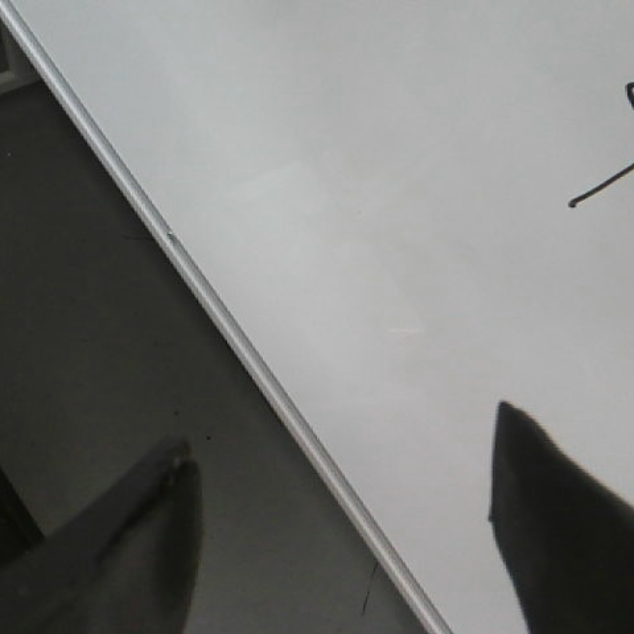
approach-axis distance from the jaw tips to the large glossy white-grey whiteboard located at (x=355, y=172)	299mm
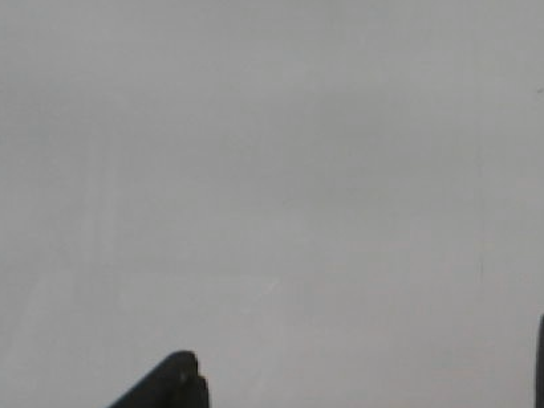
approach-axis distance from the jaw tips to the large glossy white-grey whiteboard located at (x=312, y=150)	215mm
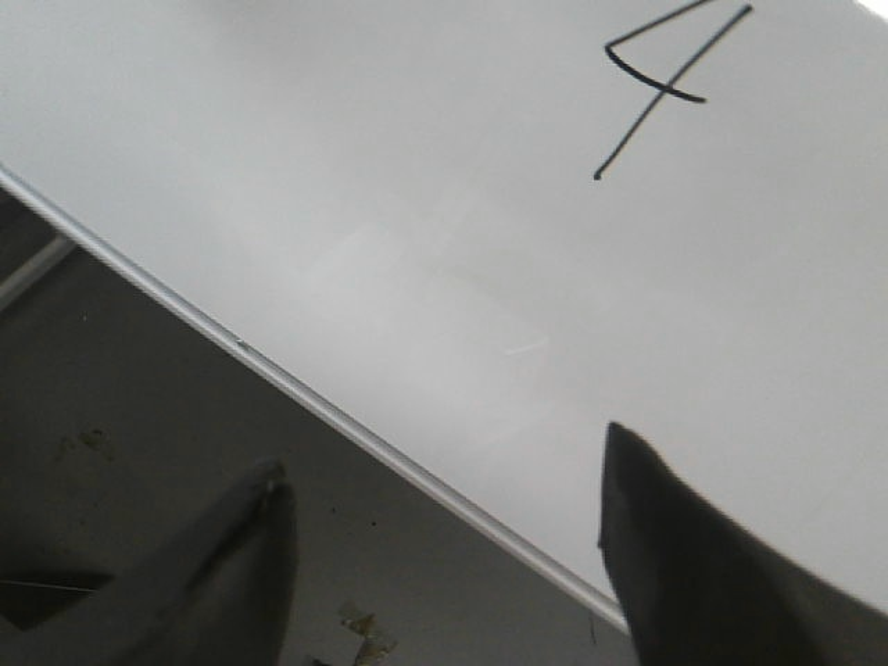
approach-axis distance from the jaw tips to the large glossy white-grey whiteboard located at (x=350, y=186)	310mm
